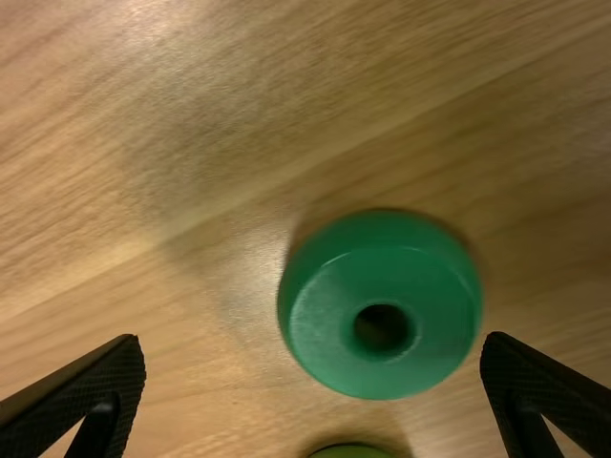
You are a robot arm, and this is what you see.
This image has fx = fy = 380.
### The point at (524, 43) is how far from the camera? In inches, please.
It's about 3.5in away.

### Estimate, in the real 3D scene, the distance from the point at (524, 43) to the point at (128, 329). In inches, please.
Best guess: 5.7in.

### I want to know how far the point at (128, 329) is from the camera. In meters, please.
About 0.128m from the camera.

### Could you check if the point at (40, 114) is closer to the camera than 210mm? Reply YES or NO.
YES

